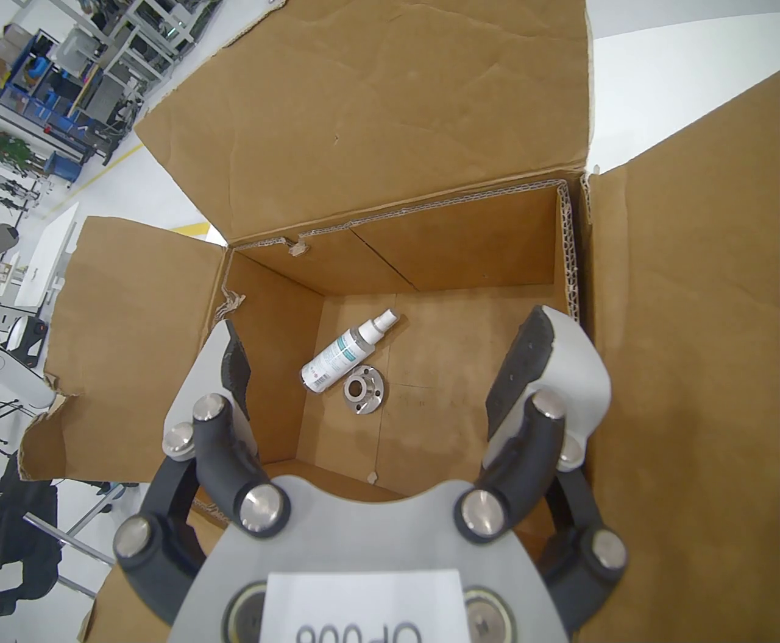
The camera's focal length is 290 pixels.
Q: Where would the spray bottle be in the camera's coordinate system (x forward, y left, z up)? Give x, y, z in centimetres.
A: 33.1, 2.4, -3.7
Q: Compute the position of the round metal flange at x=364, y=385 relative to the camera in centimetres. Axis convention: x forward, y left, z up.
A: 32.2, 1.2, -7.7
